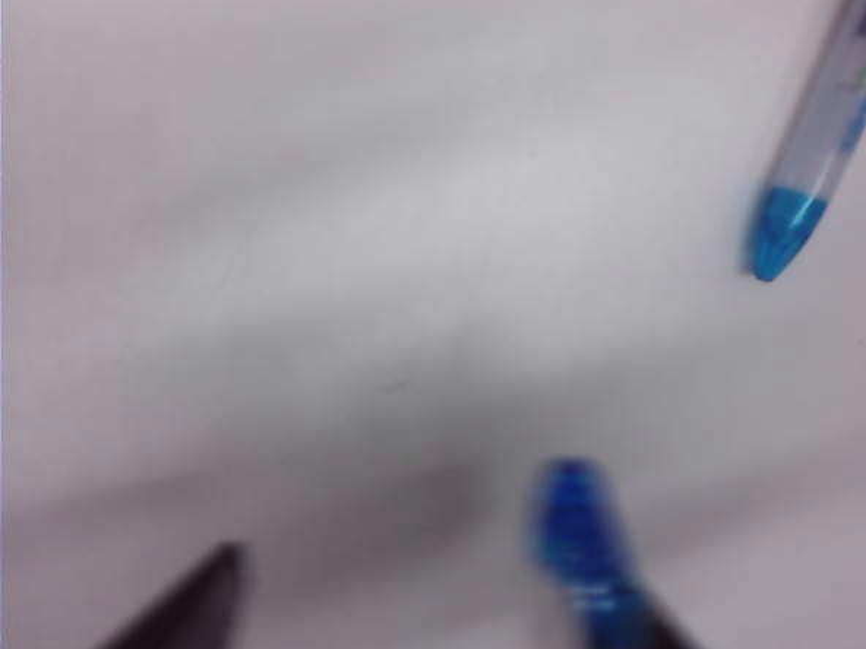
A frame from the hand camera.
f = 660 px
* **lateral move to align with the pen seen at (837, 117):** right by 7.4 centimeters
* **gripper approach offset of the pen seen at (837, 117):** 5.9 centimeters
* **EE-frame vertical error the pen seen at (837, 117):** up by 5.0 centimeters
